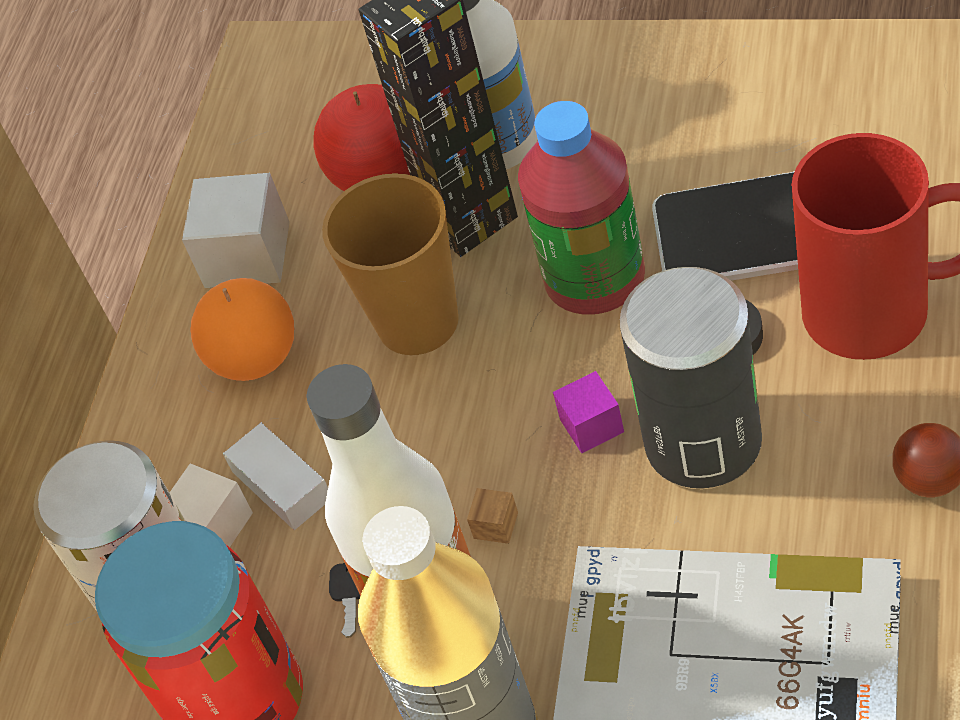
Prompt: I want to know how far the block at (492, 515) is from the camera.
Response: Somewhere near 1051 mm.

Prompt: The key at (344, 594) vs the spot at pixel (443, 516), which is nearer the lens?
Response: I'd say the spot at pixel (443, 516).

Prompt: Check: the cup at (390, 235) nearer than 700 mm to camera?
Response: No.

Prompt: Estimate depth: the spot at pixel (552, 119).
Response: Roughly 1060 mm from the viewpoint.

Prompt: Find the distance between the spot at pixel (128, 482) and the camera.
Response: It's 982 mm away.

